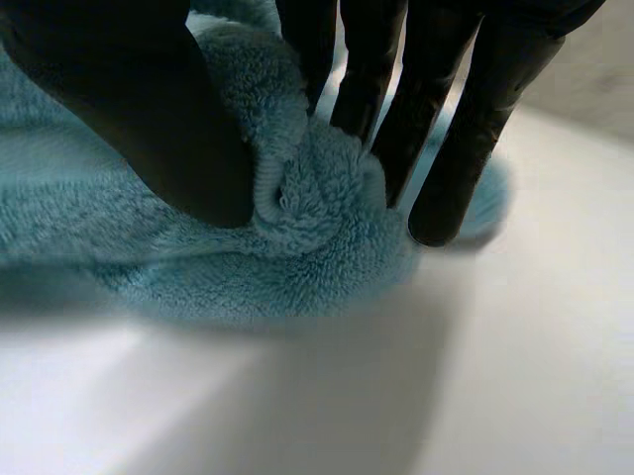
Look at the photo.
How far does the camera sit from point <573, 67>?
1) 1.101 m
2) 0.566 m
2
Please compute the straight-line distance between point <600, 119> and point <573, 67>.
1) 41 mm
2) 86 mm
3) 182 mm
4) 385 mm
2
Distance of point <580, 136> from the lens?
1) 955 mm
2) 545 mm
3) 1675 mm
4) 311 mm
2
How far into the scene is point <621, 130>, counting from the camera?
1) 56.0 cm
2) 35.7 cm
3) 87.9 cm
1
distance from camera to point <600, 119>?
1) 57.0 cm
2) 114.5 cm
1
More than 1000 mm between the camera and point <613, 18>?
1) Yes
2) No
2
